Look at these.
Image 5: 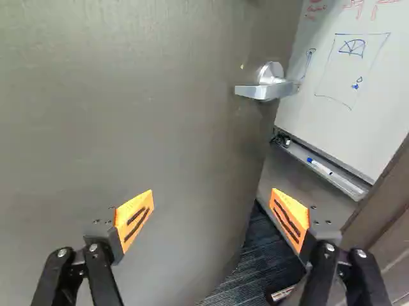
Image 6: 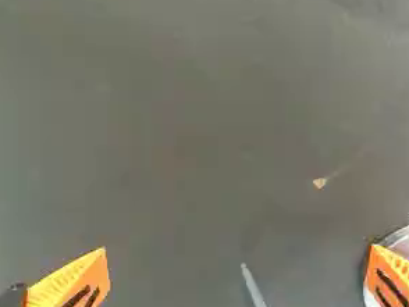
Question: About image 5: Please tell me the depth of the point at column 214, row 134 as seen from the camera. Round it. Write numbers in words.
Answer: thirty-three centimetres

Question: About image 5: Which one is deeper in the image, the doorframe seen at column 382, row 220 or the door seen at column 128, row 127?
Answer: the doorframe

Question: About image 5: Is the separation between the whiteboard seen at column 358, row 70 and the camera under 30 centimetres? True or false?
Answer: false

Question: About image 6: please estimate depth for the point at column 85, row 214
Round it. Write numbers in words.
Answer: twenty-two centimetres

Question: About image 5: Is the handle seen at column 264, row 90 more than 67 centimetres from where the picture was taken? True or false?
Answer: false

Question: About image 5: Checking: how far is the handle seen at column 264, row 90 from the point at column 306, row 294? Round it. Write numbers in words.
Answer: twenty-eight centimetres

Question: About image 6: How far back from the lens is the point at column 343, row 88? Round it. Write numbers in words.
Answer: seventeen centimetres

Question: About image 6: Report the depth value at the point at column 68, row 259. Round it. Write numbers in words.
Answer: twenty-four centimetres

